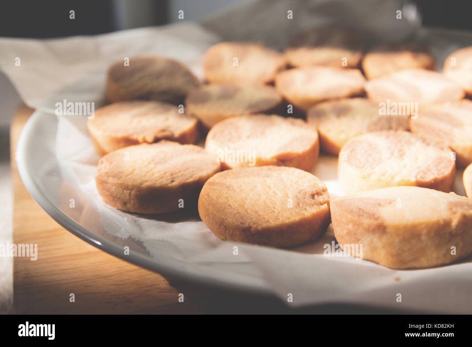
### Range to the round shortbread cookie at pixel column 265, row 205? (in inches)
Maybe 8.9 inches.

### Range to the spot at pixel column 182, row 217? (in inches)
Maybe 9.3 inches.

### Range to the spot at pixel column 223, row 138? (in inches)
Maybe 10.5 inches.

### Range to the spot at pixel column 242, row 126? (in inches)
Maybe 10.9 inches.

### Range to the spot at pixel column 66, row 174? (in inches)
Maybe 10.1 inches.

